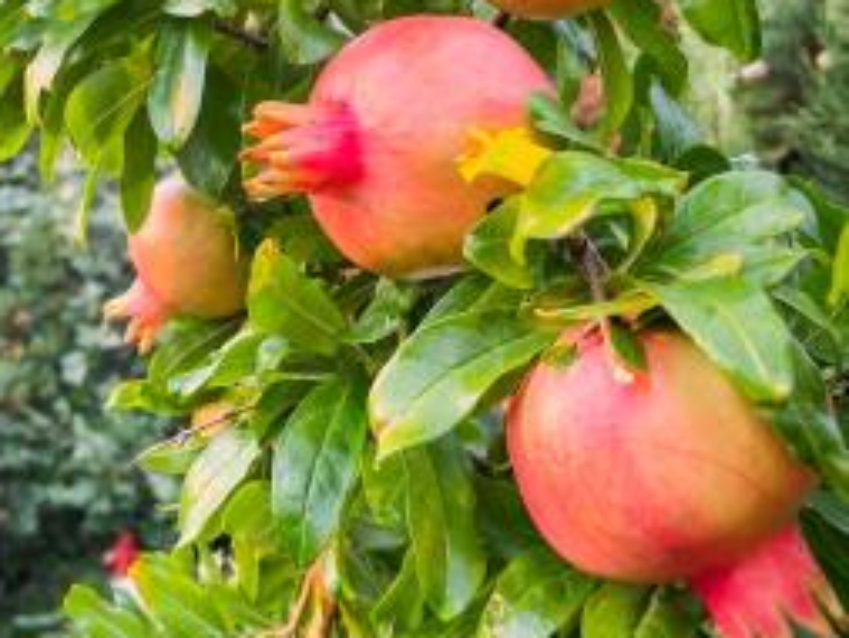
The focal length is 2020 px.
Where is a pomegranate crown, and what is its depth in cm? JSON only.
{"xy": [303, 149], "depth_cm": 65.0}
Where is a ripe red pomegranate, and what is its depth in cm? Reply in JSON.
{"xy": [397, 139], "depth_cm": 64.1}
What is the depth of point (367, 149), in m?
0.65
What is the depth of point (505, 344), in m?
0.61
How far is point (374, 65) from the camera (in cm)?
65.9
